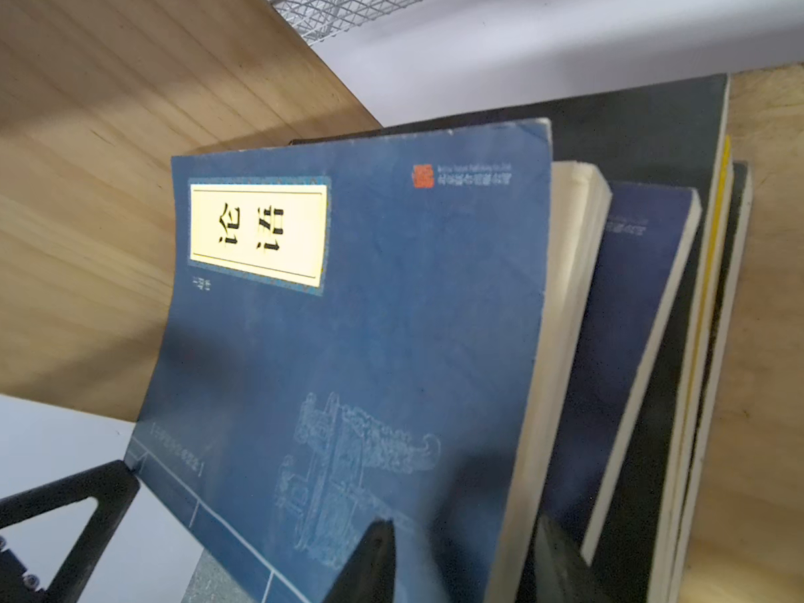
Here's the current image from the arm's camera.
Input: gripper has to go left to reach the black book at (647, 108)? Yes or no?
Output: No
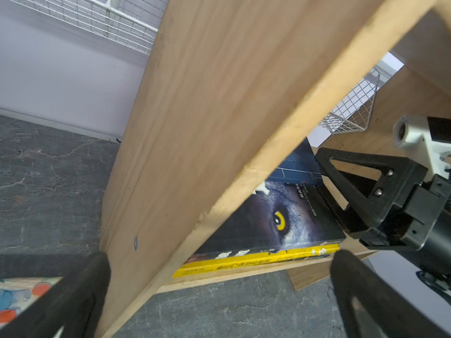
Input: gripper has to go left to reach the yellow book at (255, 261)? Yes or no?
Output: No
